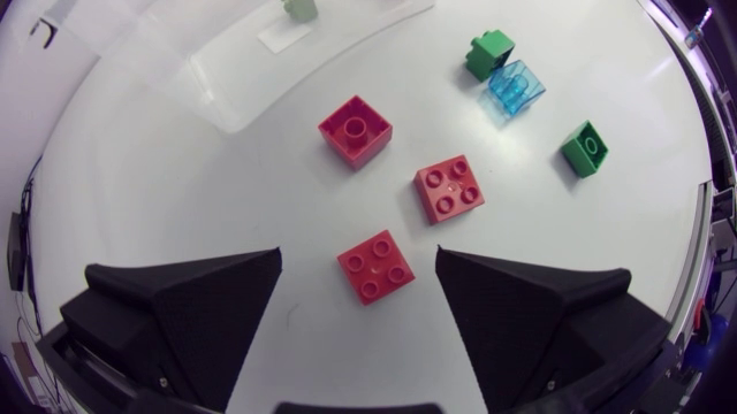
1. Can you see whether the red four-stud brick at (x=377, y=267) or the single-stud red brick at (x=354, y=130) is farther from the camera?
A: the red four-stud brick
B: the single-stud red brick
B
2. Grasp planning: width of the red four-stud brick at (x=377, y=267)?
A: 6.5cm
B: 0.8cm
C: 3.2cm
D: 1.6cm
C
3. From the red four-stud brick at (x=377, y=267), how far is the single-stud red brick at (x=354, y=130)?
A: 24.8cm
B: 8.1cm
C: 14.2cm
B
